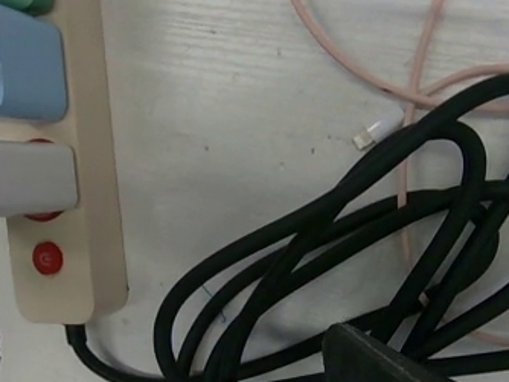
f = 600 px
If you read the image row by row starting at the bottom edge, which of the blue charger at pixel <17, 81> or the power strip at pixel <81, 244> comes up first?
The power strip.
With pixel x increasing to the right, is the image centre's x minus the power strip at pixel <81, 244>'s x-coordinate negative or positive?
Positive.
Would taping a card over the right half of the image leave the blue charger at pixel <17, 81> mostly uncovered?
Yes.
